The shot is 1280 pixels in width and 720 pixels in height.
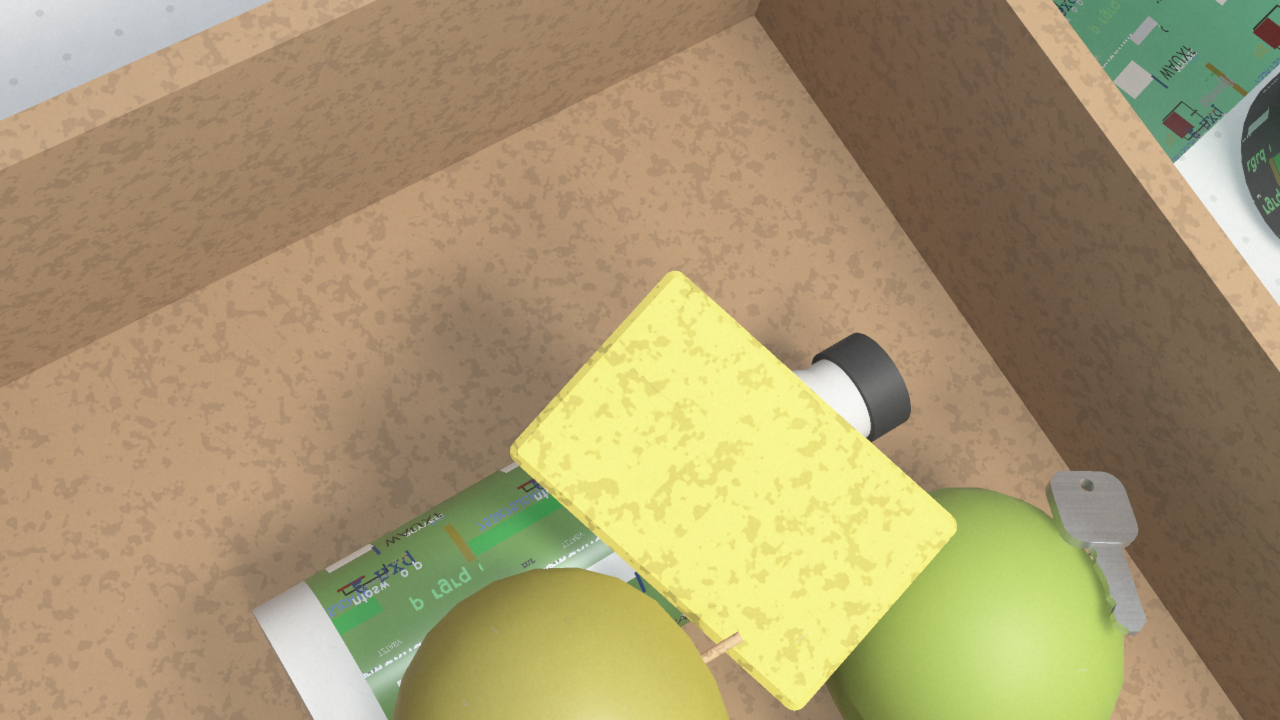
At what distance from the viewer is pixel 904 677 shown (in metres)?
0.397

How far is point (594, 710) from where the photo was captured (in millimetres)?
325

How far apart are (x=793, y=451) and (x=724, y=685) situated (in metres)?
0.108

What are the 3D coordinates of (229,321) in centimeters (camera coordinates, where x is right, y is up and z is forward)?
(-12.2, 1.1, 47.2)

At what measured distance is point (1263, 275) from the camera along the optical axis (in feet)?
1.751

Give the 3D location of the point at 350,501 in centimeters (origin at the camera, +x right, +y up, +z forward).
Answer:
(-8.4, -4.1, 46.0)

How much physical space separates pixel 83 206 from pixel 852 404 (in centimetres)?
21.1

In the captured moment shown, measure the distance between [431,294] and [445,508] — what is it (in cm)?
9.1

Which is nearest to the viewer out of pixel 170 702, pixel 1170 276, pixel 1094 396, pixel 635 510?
pixel 635 510

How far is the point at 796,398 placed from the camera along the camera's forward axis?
1.251 ft

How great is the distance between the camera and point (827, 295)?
50.4 cm

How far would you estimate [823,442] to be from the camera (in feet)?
1.249

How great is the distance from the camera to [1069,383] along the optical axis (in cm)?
47.3

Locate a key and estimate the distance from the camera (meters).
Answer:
(1100, 533), 0.411 meters

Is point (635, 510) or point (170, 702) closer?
point (635, 510)

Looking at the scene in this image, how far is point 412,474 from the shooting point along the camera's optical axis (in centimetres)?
46.5

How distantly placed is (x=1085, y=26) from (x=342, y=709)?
0.944 feet
